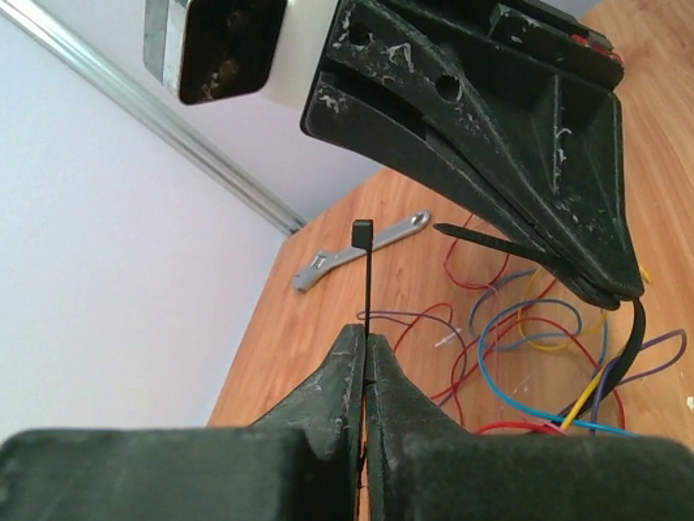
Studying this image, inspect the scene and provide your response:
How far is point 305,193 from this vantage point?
914 mm

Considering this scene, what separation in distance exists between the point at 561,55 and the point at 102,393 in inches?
24.72

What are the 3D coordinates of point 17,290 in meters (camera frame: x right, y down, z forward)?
(-0.391, 0.036, 0.613)

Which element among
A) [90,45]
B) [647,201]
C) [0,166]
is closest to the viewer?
[647,201]

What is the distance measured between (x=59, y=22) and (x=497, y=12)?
83.6 cm

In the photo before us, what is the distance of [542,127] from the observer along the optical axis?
0.168 meters

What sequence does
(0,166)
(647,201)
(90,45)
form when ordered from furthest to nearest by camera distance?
1. (90,45)
2. (0,166)
3. (647,201)

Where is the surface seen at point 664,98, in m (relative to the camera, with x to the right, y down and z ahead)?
(0.236, -0.120, 0.370)

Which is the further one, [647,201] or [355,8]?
[647,201]

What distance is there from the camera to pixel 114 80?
0.820 m

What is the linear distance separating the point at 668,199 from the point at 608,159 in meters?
0.186

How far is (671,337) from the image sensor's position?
0.835 ft

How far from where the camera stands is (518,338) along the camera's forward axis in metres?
0.338

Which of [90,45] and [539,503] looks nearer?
[539,503]

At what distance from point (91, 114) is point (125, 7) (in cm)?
16.4

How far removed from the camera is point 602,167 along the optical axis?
165 mm

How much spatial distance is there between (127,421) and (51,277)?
20.3 centimetres

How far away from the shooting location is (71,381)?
605 millimetres

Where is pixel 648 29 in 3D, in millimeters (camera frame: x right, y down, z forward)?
(266, -203, 440)

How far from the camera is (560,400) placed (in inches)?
11.15

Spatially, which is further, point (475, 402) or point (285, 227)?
point (285, 227)

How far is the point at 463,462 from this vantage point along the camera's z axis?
0.033m

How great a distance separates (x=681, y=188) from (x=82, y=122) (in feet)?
2.560
